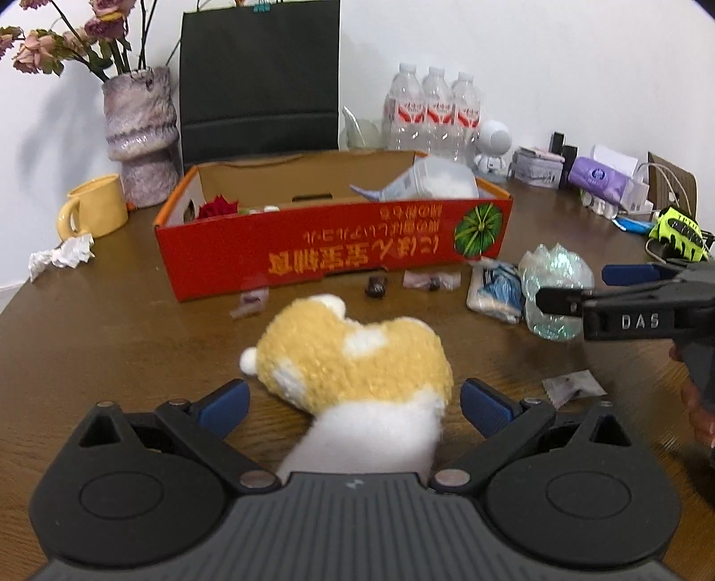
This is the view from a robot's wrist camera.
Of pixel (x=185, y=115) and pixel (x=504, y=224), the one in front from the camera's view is pixel (x=504, y=224).
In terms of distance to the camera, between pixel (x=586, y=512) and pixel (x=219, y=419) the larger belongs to pixel (x=219, y=419).
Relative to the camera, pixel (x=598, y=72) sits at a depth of 0.562 m.
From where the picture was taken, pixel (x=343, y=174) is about 0.460 m away.
